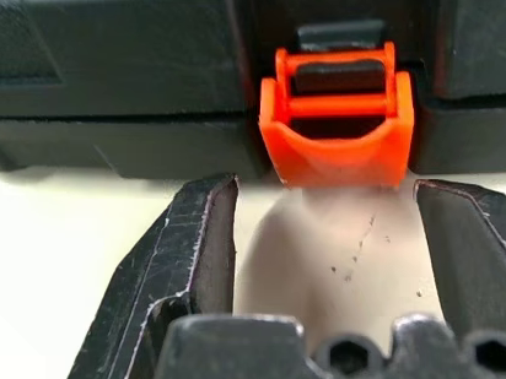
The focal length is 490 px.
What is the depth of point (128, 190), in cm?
13.1
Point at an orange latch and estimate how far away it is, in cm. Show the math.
Pixel: (370, 160)
Edges: (259, 116), (413, 113)
Size in the image = √((413 - 259)² + (116 - 113)²) = 154 px
True size ≈ 2.6 cm
Depth = focal length × true size / size in the image = 490 × 2.6 / 154 = 8.3 cm
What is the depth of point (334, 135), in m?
0.09
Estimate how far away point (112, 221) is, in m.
0.12
